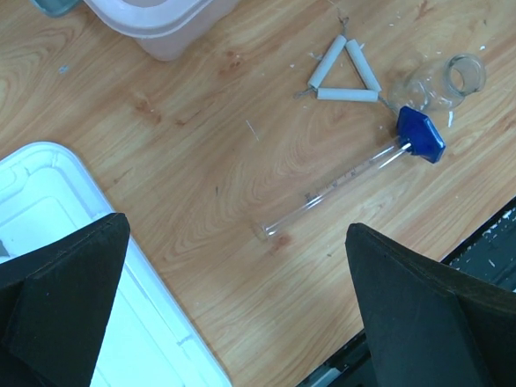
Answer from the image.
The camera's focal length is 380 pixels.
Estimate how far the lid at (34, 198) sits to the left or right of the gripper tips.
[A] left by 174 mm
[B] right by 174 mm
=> [A] left by 174 mm
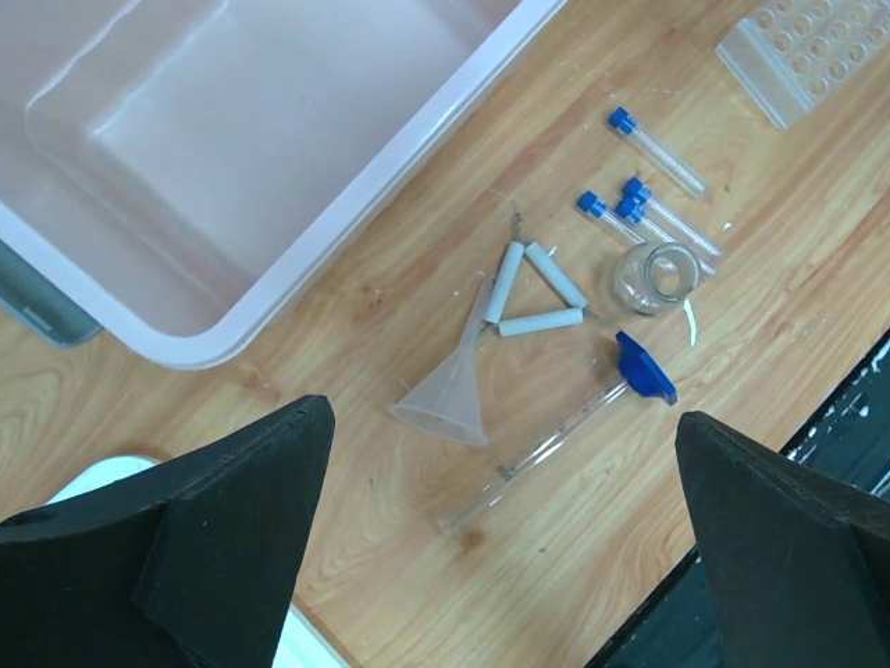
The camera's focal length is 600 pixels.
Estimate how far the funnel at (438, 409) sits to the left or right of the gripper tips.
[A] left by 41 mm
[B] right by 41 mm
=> [A] left by 41 mm
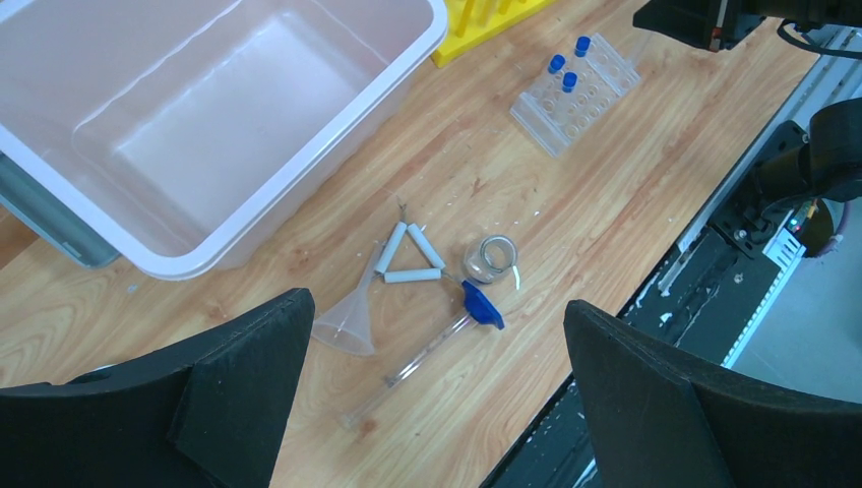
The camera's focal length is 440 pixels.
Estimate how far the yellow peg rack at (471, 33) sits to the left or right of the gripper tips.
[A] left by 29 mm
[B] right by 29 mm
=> [B] right by 29 mm
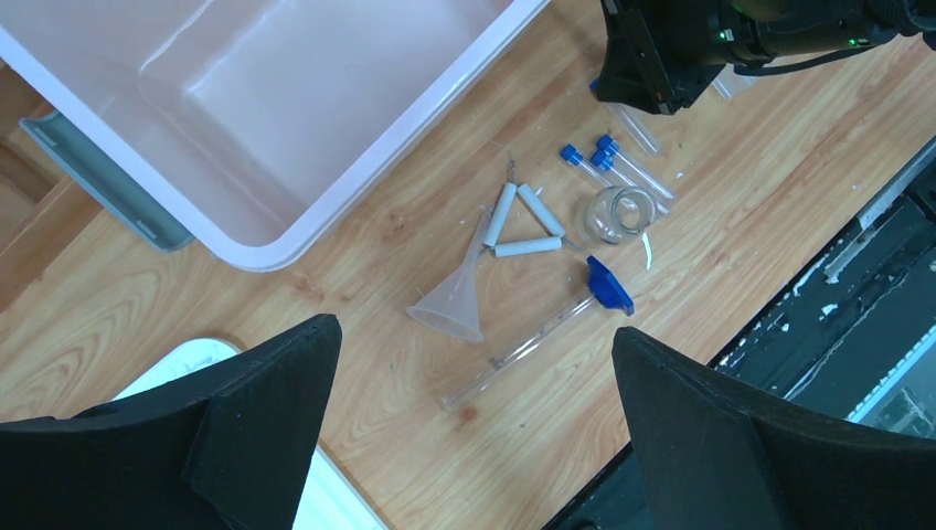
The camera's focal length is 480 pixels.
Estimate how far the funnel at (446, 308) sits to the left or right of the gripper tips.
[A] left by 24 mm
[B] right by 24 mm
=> [A] left by 24 mm
